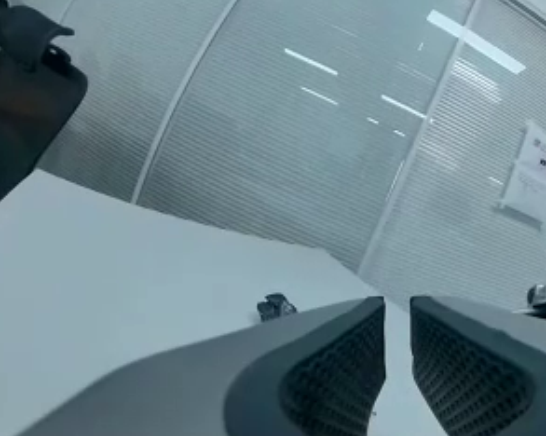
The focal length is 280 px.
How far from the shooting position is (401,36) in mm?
1007

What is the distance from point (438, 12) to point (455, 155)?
28.91 inches

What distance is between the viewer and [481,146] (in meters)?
1.00

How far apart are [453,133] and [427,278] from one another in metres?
0.70

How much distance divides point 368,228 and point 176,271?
2.744ft

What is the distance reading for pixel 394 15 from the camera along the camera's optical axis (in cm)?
99.8

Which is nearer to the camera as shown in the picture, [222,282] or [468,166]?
[222,282]

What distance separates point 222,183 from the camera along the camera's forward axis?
1286 millimetres

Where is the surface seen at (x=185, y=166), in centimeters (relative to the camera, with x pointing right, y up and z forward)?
(-39.3, 21.5, 131.0)

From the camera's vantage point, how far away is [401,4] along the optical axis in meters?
0.98

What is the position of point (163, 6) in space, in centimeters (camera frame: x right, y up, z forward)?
(-62.9, 97.6, 122.5)

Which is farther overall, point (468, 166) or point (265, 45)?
point (265, 45)

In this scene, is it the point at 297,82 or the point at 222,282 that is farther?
the point at 297,82

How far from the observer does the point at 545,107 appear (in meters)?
0.88

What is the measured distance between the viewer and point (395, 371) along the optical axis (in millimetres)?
504

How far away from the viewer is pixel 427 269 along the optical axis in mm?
1154

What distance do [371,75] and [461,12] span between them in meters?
0.61

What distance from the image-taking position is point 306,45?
111.3 cm

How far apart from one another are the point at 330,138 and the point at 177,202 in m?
0.74

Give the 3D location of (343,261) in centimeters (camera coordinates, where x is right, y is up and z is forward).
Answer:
(29.8, -19.8, 122.9)

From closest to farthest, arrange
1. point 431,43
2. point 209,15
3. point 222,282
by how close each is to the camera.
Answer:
point 222,282, point 431,43, point 209,15

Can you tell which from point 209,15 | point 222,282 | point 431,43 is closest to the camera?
point 222,282

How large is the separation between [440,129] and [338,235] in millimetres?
667
